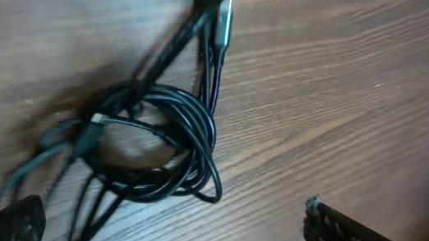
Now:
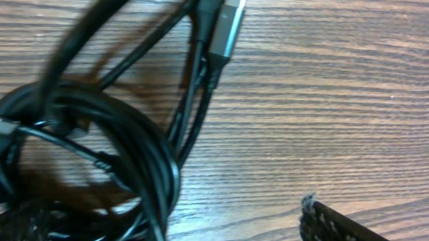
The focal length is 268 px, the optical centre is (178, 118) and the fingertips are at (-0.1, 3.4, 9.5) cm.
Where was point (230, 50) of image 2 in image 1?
[227, 40]
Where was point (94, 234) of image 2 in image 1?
[162, 182]
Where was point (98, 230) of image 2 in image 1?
[163, 179]
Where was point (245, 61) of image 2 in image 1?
[234, 43]
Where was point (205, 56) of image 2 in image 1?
[211, 46]
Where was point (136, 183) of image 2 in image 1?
[191, 139]
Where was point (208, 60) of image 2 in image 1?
[213, 49]
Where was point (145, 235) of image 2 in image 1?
[196, 174]
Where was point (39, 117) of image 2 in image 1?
[111, 110]
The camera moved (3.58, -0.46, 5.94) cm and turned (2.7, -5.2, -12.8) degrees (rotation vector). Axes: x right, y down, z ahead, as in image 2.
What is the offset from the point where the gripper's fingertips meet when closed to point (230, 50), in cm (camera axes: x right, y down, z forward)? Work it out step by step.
Same point in image 1: (227, 40)
Lens distortion: small
With the camera's turn undone = (227, 40) rotated by (-2.7, 5.2, 12.8) degrees = (267, 67)
Parallax in x = 267 − 230 = 37 px
Pixels from centre = 267 − 178 = 89 px
Depth = (focal length × move right − pixels from centre × move ahead) ÷ parallax = (268 × 3.58 − 89 × 5.94) ÷ 37 = (959.44 − 528.66) ÷ 37 = 430.78 ÷ 37 = 11.6 cm
Right of the camera = (x − centre x) × depth ÷ focal length = (230 − 178) × 11.6 ÷ 268 = 2.3 cm
Down from the camera = (y − centre y) × depth ÷ focal length = (50 − 118) × 11.6 ÷ 268 = -2.9 cm
From the fingertips = (right, down, depth) − fingertips = (2.3, -2.9, 11.6) − (-0.1, 3.4, 9.5) = (2.4, -6.3, 2.1) cm
Is that point where the fingertips would close? no
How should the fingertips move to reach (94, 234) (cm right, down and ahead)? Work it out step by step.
Same point in image 1: (162, 182)
Lens distortion: small
With the camera's turn undone = (162, 182) rotated by (-2.7, 5.2, 12.8) degrees = (171, 193)
Parallax in x = 171 − 94 = 77 px
Pixels from centre = 171 − 178 = -7 px
Depth = (focal length × move right − pixels from centre × move ahead) ÷ parallax = (268 × 3.58 − (-7) × 5.94) ÷ 77 = (959.44 − (-41.58)) ÷ 77 = 1001.02 ÷ 77 = 13.0 cm
Right of the camera = (x − centre x) × depth ÷ focal length = (94 − 178) × 13.0 ÷ 268 = -4.1 cm
Down from the camera = (y − centre y) × depth ÷ focal length = (234 − 118) × 13.0 ÷ 268 = 5.6 cm
From the fingertips = (right, down, depth) − fingertips = (-4.1, 5.6, 13.0) − (-0.1, 3.4, 9.5) = (-4.0, 2.2, 3.5) cm
Is that point where the fingertips would close? no
